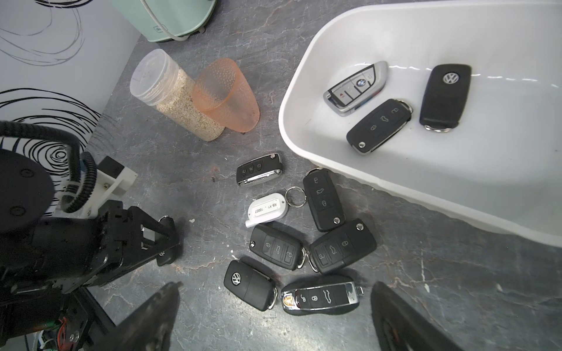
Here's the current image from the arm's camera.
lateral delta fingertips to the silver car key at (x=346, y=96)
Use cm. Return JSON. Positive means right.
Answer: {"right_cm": 8.4}
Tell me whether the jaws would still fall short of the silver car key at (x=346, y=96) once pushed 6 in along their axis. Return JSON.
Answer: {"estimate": true}
